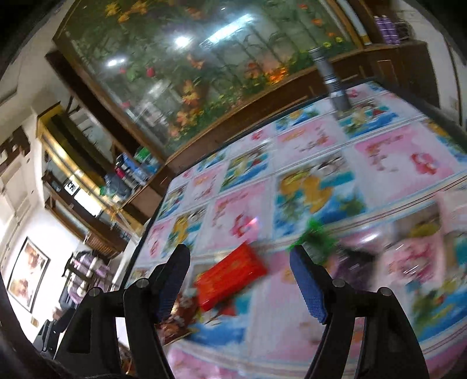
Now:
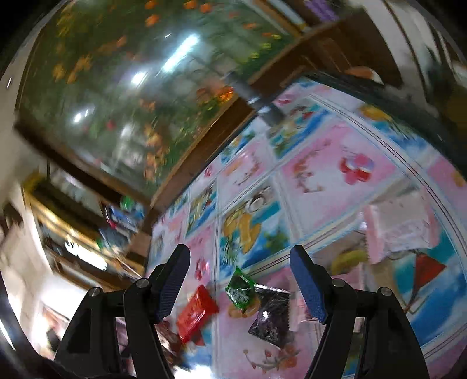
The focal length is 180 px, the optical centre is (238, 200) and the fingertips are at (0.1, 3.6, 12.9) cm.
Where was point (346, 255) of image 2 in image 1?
[422, 226]
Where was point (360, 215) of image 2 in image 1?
[431, 198]
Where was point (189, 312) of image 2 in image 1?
[218, 273]
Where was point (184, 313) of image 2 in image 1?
[210, 274]
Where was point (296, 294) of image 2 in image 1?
[382, 255]
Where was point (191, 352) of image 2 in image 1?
[210, 322]
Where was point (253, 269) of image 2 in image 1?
[326, 229]
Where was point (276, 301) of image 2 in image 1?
[360, 261]
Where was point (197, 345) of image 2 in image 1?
[223, 315]
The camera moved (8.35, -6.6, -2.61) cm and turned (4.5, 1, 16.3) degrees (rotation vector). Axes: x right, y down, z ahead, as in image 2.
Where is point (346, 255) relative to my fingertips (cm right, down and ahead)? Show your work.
In image 1: (422, 226)
Lens distortion: too large to triangulate
Depth by eye ≈ 13.3 cm
Right of the camera ≈ 9.5 cm
Down from the camera ≈ 4.9 cm
Offset = (right, down, depth) - fingertips = (9.5, 4.9, 13.3) - (0.1, 3.6, 12.9) = (9.4, 1.3, 0.4) cm
If I closed now, would that point be between the fingertips? no
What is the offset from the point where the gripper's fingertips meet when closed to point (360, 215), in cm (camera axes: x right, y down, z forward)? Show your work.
In image 1: (431, 198)
Lens distortion: too large to triangulate
Depth by eye ≈ 14.0 cm
Right of the camera ≈ 11.4 cm
Down from the camera ≈ 1.4 cm
Offset = (right, down, depth) - fingertips = (11.4, 1.4, 14.0) - (0.1, 3.6, 12.9) = (11.3, -2.2, 1.1) cm
If I closed now, would that point be between the fingertips? no
